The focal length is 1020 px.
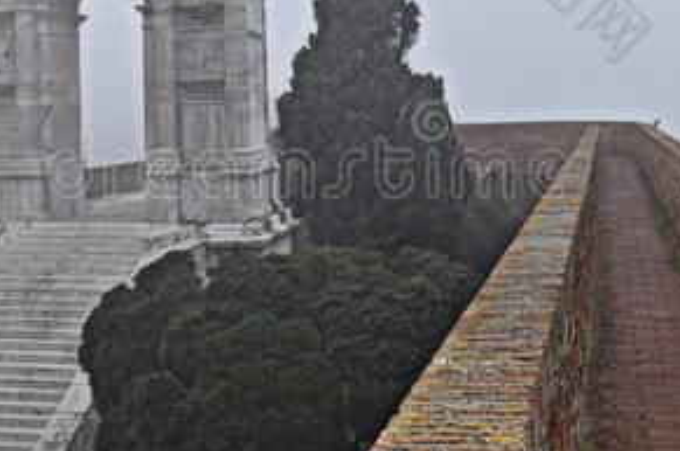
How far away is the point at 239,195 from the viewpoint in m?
21.5

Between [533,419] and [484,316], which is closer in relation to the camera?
[533,419]

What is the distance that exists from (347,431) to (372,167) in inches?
465

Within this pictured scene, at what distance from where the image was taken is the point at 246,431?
12533 millimetres

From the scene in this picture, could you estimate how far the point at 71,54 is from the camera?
22.8 m

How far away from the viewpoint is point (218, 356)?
43.1 feet

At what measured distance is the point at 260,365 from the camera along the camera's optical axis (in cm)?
1286

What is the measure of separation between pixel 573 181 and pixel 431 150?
35.5 ft

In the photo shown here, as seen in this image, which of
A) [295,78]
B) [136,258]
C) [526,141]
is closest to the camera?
[136,258]

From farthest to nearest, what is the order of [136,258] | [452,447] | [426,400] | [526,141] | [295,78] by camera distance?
[526,141] → [295,78] → [136,258] → [426,400] → [452,447]

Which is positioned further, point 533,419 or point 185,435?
point 185,435

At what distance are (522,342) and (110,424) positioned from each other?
32.8ft

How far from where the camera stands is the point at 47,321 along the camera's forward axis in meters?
18.2

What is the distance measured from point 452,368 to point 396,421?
71 cm

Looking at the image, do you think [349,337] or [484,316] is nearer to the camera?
[484,316]

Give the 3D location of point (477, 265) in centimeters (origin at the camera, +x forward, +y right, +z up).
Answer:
(2377, 319, -90)

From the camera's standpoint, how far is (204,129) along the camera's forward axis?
21790 millimetres

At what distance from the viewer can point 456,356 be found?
4687mm

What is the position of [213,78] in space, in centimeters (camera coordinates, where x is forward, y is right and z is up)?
(2166, -272, 317)

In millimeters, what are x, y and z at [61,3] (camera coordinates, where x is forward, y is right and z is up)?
(22196, -6186, 4932)

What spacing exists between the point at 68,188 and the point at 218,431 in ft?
37.6

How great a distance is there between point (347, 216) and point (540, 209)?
13.7 m

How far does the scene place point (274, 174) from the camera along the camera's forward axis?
22.9 meters
